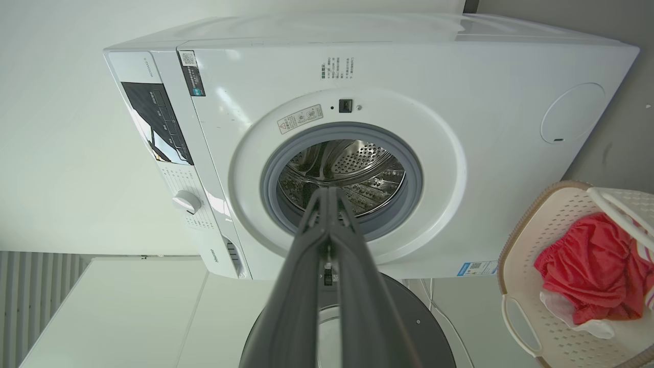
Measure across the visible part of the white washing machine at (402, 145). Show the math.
Real span ≈ 80.6 cm
Endpoints: (147, 147), (581, 145)
Apparent span = √((581 - 147)² + (147 - 145)²) = 434 px
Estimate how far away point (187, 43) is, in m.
0.359
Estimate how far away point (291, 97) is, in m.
0.395
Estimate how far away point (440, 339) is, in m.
0.558
